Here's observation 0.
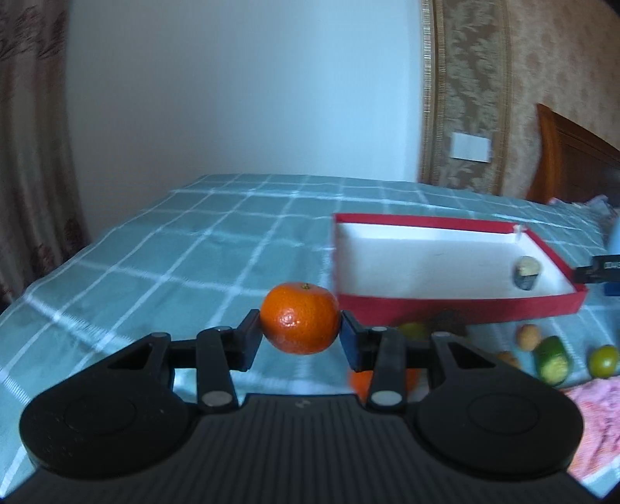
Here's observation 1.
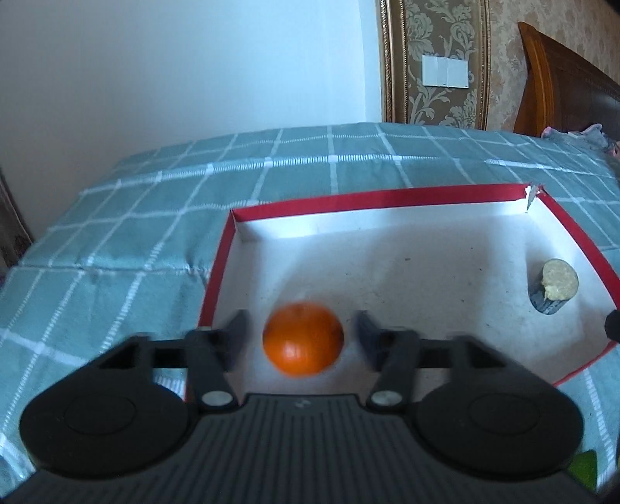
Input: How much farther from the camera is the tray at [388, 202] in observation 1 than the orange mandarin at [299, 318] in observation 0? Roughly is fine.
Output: 4 inches.
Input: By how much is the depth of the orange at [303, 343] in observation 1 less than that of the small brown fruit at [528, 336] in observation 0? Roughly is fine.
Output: 2 inches.
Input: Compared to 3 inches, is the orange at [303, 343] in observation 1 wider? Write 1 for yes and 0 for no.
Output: 0
